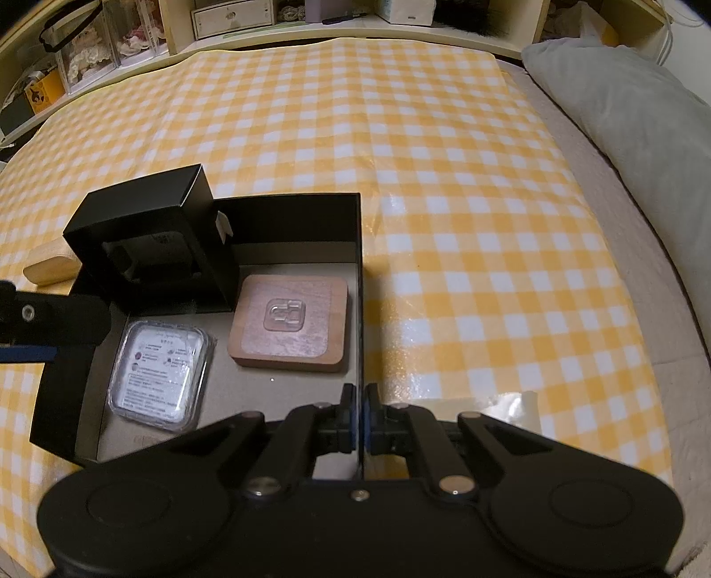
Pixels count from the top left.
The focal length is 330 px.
Prompt: If I'm looking through this camera, how far away is pixel (416,318)?
Response: Approx. 22.5 centimetres

Prompt: Of the two, pixel (258,94) and pixel (292,439), which is closest to the camera?
Response: Pixel (292,439)

Prompt: Estimate how far from the lens pixel (275,339) is.
Response: Approx. 19.9 centimetres

Prompt: how far between pixel (275,339) and pixel (143,117)
Response: Approx. 42.5 centimetres

Prompt: distance from camera to pixel (424,95)?
Response: Approx. 36.3 centimetres

